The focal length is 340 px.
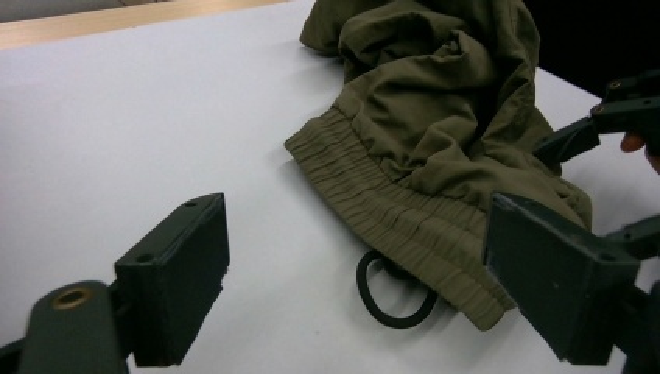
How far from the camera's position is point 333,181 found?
9.38 inches

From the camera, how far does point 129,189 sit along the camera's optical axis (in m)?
0.223

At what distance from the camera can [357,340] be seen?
0.603 feet

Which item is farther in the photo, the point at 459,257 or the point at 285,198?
the point at 285,198

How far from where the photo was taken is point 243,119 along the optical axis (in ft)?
0.937

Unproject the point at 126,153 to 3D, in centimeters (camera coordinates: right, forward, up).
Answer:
(-14.6, 24.1, 2.4)

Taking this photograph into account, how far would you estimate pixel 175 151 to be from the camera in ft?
0.820

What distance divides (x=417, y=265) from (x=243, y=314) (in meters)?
0.101

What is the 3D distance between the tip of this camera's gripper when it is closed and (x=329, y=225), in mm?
118

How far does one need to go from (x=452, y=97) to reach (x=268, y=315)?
20.1 cm

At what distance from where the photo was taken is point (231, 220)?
0.722 ft

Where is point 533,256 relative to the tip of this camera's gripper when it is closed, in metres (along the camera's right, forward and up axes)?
(0.037, -0.036, -0.008)

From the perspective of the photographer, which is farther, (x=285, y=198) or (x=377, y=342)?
(x=285, y=198)

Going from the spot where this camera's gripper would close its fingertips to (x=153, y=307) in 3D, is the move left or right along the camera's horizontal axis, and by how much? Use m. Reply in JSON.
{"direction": "left", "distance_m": 0.043}

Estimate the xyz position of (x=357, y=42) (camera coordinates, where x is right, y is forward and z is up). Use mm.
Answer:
(22, 270, 116)

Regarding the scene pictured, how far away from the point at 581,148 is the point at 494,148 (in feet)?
0.187

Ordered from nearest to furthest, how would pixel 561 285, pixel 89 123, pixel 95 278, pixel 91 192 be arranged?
pixel 561 285
pixel 95 278
pixel 91 192
pixel 89 123

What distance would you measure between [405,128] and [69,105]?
0.862 ft

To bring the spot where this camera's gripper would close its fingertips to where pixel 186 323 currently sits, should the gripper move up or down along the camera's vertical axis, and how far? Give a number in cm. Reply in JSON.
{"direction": "down", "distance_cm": 2.2}

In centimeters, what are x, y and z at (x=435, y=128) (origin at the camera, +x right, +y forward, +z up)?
(7.4, 23.9, 4.2)

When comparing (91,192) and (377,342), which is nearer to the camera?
(377,342)

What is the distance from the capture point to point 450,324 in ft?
0.649

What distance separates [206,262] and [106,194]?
0.177 metres

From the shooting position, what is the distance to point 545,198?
207 millimetres

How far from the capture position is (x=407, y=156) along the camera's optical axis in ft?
0.799

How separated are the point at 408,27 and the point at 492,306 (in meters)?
0.209

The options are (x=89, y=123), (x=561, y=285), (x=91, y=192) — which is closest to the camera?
(x=561, y=285)
